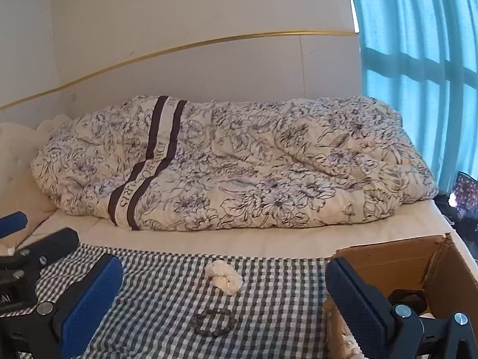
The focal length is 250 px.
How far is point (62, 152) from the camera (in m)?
0.930
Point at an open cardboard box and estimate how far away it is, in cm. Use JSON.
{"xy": [396, 261], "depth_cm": 32.5}
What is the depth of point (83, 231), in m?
0.790
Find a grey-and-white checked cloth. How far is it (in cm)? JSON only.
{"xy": [154, 356], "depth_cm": 35.7}
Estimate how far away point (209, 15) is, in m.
1.120
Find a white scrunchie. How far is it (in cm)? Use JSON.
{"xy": [224, 278], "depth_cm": 50.1}
